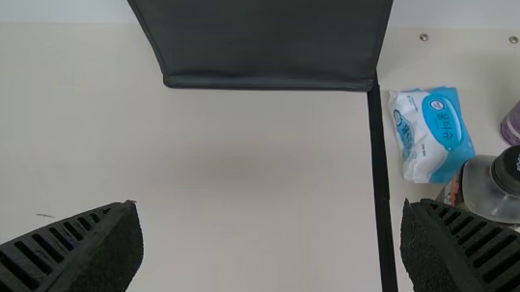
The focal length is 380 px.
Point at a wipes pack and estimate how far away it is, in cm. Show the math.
Pixel: (434, 139)
Edges: (398, 141), (465, 127)
Apparent size = √((465 - 398)² + (141 - 127)²) = 68 px
True size ≈ 8.2 cm
Depth = focal length · true size / apparent size = 380 · 8.2 / 68 = 45.8 cm
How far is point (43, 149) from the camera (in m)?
0.49
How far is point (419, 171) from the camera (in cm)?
45.9
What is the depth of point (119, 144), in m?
0.49
